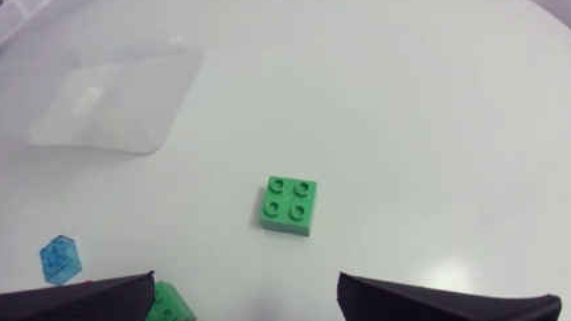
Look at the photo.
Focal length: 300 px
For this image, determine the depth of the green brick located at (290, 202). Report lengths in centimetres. 18.7 cm
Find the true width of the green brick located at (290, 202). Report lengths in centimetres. 3.3 cm
